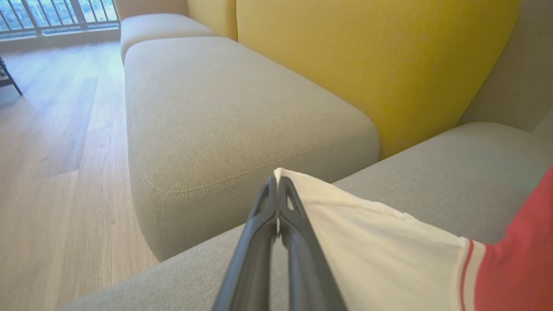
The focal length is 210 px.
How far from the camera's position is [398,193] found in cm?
28.5

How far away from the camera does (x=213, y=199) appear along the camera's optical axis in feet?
1.17

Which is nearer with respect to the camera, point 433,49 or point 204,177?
point 204,177

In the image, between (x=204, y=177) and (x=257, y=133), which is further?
(x=257, y=133)

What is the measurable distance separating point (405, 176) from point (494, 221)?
0.11 metres

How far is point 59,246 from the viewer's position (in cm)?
58.7

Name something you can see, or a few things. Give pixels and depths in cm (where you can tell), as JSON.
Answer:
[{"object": "yellow back cushion", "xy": [367, 65], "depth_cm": 56.0}, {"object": "white sleeve", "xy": [380, 242]}]

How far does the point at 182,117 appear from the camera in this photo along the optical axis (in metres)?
0.46

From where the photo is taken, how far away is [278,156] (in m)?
0.41

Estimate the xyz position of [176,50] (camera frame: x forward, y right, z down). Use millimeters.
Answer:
(868, -419, -477)

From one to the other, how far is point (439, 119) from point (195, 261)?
2.180ft

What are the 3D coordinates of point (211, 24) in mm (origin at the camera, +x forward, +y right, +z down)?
(1478, -465, -994)

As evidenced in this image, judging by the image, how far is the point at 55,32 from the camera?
2283 mm

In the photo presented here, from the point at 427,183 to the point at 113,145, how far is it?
117.3 cm

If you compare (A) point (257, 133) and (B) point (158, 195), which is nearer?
(B) point (158, 195)

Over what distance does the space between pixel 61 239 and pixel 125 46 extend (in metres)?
1.02

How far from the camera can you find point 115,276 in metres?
0.54

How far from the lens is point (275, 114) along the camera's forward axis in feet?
1.57
